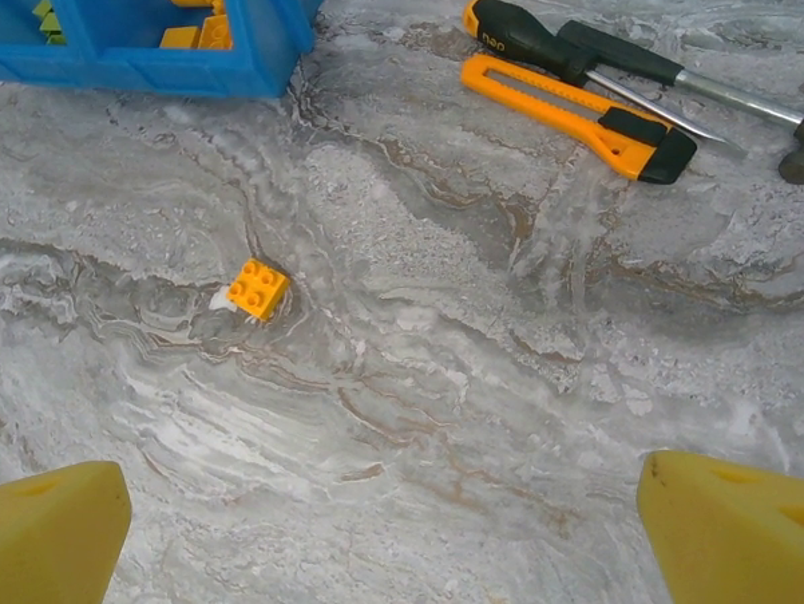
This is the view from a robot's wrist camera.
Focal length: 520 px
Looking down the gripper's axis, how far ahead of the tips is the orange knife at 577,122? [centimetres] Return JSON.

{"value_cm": 25.4}

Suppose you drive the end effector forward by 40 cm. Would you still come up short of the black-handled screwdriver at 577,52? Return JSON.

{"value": false}

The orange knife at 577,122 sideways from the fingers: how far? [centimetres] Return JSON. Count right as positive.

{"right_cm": 12.0}

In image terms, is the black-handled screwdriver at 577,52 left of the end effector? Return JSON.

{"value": false}

